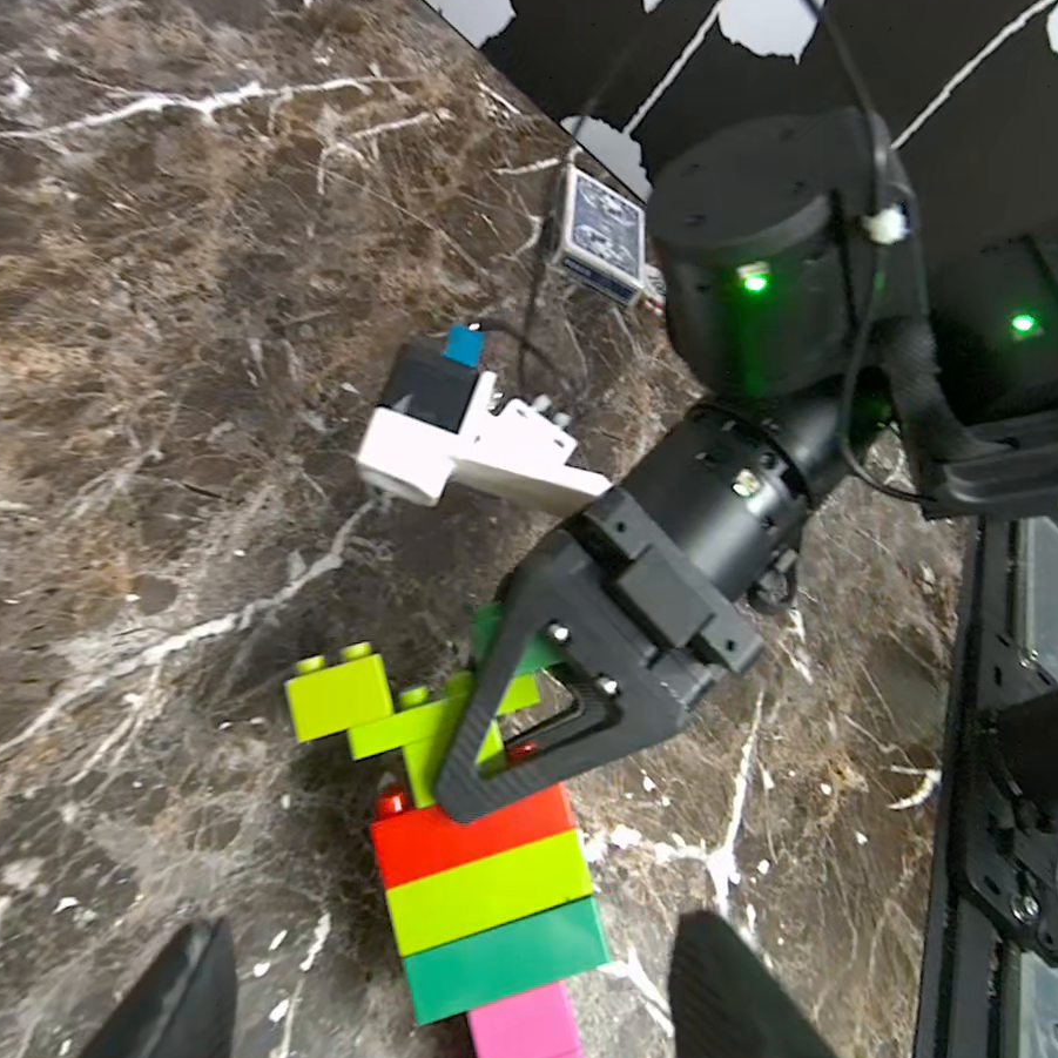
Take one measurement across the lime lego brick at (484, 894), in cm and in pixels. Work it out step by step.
True size ≈ 6.4 cm
Edges: (393, 925), (585, 861)
Apparent size = √((585 - 393)² + (925 - 861)²) = 202 px
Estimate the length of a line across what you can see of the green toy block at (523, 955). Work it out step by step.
True size ≈ 6.2 cm
Edges: (411, 993), (601, 929)
Apparent size = √((601 - 411)² + (993 - 929)²) = 200 px
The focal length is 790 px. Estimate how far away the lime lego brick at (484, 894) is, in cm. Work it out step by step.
Distance from the camera = focal length · true size / apparent size = 790 · 6.4 / 202 = 25.0 cm
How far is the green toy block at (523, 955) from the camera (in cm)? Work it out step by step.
Distance from the camera = focal length · true size / apparent size = 790 · 6.2 / 200 = 24.5 cm
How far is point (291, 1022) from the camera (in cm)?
25.4
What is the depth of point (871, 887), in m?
0.39
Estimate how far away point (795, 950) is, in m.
0.35
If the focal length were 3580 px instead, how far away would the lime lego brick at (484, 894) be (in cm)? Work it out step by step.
Distance from the camera = focal length · true size / apparent size = 3580 · 6.4 / 202 = 113.4 cm
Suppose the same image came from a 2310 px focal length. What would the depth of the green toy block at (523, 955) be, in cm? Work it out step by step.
Distance from the camera = focal length · true size / apparent size = 2310 · 6.2 / 200 = 71.6 cm
